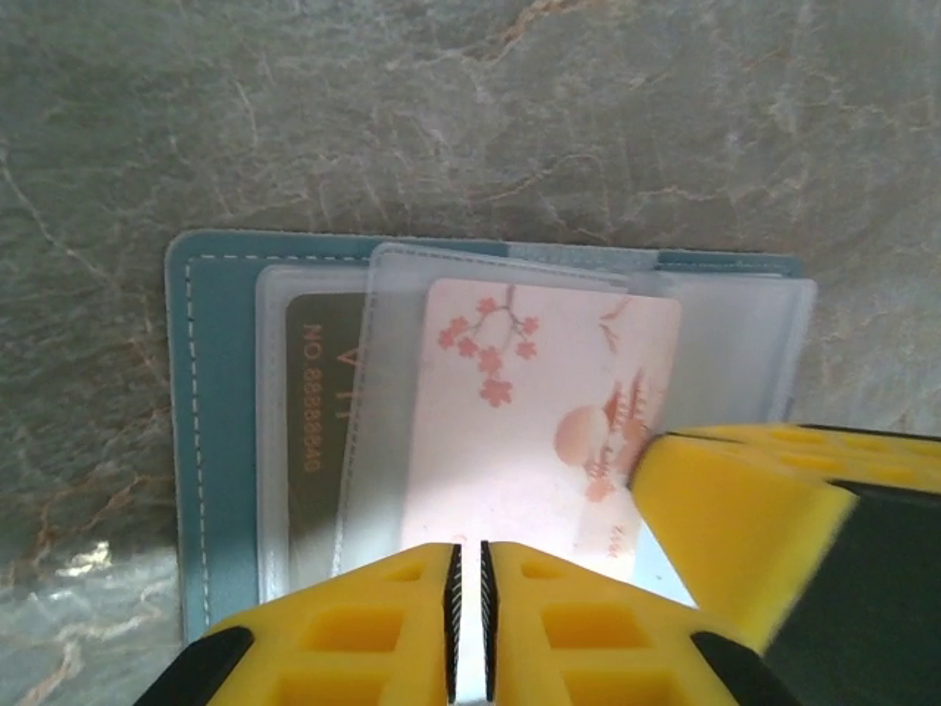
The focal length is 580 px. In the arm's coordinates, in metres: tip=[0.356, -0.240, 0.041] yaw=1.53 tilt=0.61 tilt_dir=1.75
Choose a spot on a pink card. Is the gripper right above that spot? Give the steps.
Pink card: pixel (530, 427)
Spot straight below the gripper: (412, 511)
Gap right in the picture ~ 0.026 m
Gap up in the picture ~ 0.012 m
Picture right, in the arm's axes = (cos(yaw), sin(yaw)) = (cos(1.53), sin(1.53)) = (0.041, 0.999)
Picture up, in the arm's axes = (-sin(yaw), cos(yaw)) = (-0.999, 0.041)
Move = gap right * picture right + gap up * picture up = 0.026 * (0.041, 0.999) + 0.012 * (-0.999, 0.041) = (-0.011, 0.026) m
Target = tip + move = (0.356, -0.240) + (-0.011, 0.026) = (0.345, -0.214) m
Length of the move = sqrt((-0.011)**2 + 0.026**2) = 0.028 m
Lined up (within 0.02 m)? 0.028 >= 0.02, so no
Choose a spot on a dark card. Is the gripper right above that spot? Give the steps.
Dark card: pixel (316, 427)
Spot straight below the gripper: (412, 511)
Gap right in the picture ~ -0.015 m
Gap up in the picture ~ 0.020 m
Picture right, in the arm's axes = (cos(yaw), sin(yaw)) = (cos(1.53), sin(1.53)) = (0.041, 0.999)
Picture up, in the arm's axes = (-sin(yaw), cos(yaw)) = (-0.999, 0.041)
Move = gap right * picture right + gap up * picture up = -0.015 * (0.041, 0.999) + 0.020 * (-0.999, 0.041) = (-0.021, -0.014) m
Target = tip + move = (0.356, -0.240) + (-0.021, -0.014) = (0.335, -0.254) m
Length of the move = sqrt((-0.021)**2 + (-0.014)**2) = 0.025 m
Lined up (within 0.02 m)? 0.025 >= 0.02, so no
